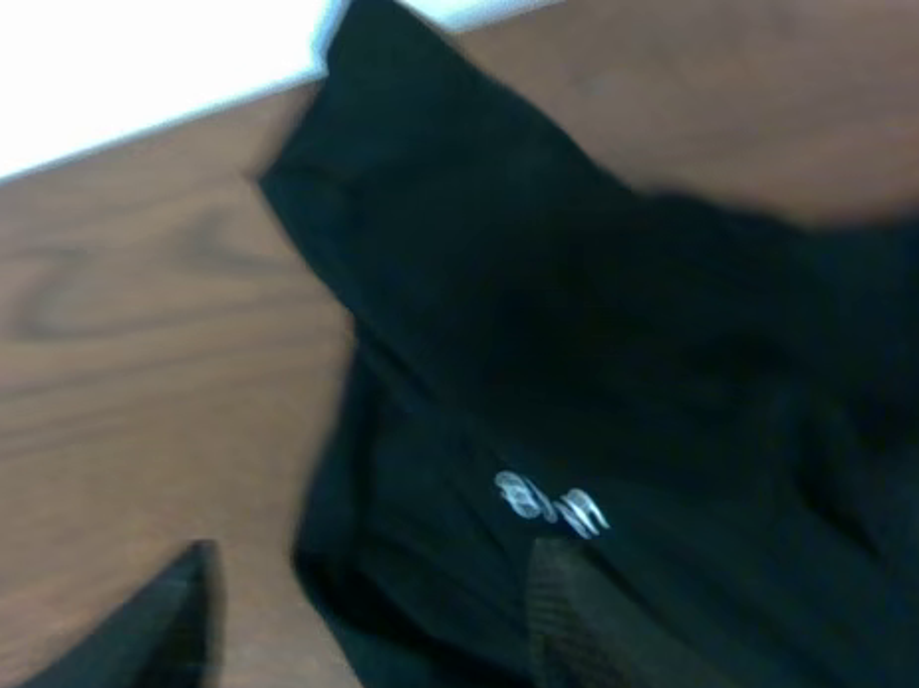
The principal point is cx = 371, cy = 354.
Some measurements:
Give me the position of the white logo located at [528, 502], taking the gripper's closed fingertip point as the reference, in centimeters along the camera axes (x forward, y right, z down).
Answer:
(12.4, 5.4, 1.6)
